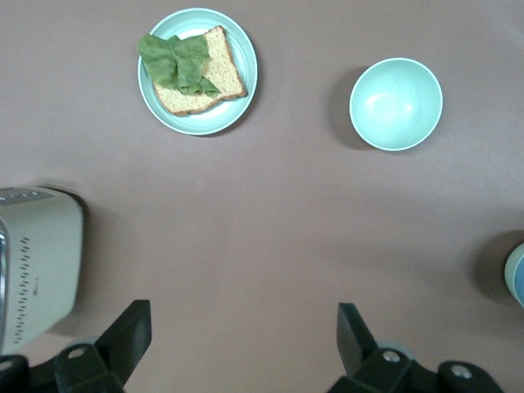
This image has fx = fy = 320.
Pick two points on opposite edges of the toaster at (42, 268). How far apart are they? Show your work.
True size ≈ 24.5 cm
Opposite edges: (42, 187), (42, 332)
Apparent size = 332 − 187 = 145 px
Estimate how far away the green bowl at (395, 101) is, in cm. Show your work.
True size ≈ 13.6 cm
Opposite edges: (395, 58), (395, 150)
Apparent size = 150 − 58 = 92 px
Distance = focal length × true size / apparent size = 320 × 13.6 / 92 = 47.3 cm
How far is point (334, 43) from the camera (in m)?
0.515
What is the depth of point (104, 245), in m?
0.594
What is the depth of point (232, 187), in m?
0.559
